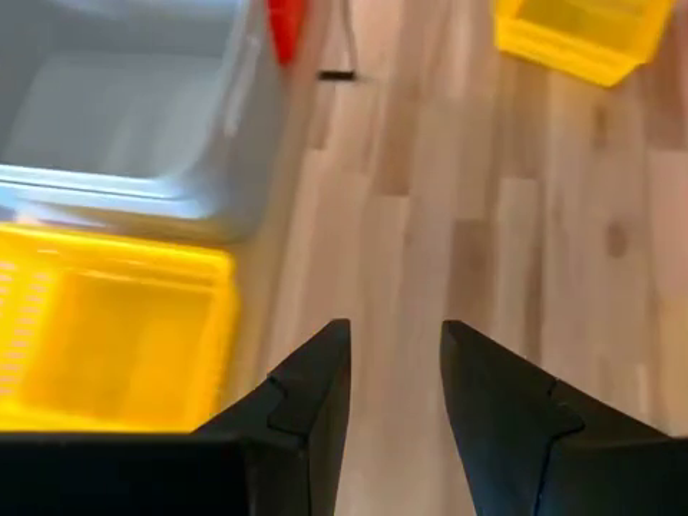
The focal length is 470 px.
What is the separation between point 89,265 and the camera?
295 mm

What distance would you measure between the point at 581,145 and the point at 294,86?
0.30 meters

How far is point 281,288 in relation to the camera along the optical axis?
17.71 inches

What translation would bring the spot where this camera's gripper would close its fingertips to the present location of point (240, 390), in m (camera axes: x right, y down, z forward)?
(-0.076, 0.059, 0.170)

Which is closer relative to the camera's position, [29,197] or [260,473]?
[260,473]

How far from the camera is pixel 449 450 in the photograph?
388 mm

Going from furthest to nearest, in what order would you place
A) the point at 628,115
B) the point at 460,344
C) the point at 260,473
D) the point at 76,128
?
1. the point at 628,115
2. the point at 76,128
3. the point at 460,344
4. the point at 260,473

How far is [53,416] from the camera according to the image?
28.2 centimetres

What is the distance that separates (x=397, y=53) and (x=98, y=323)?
409 mm

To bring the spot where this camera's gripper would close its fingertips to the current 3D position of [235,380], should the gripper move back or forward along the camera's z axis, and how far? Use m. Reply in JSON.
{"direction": "forward", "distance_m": 0.171}

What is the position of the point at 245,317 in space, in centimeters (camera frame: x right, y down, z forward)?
(-6.1, 3.7, 29.2)

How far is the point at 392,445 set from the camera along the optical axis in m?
0.40

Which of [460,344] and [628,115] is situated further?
[628,115]

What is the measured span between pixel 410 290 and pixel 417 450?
141 mm

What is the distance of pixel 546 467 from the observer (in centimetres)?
5.9

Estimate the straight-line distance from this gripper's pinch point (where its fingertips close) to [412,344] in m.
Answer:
0.32

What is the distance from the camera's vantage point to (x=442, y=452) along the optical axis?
388mm

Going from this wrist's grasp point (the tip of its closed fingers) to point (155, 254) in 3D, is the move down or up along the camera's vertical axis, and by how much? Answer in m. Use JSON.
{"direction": "up", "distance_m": 0.022}

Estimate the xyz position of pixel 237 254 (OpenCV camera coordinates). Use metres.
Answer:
(-0.069, -0.002, 0.305)

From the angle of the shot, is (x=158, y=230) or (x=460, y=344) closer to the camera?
(x=460, y=344)

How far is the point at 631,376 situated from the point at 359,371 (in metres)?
0.23

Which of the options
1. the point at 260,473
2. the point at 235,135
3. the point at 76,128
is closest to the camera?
the point at 260,473

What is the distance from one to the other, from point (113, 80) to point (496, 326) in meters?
0.36

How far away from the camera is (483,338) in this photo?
0.302 ft

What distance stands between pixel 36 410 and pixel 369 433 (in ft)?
0.81

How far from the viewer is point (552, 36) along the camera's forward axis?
1.452 feet

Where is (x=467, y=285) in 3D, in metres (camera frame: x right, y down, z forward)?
(0.116, 0.026, 0.428)
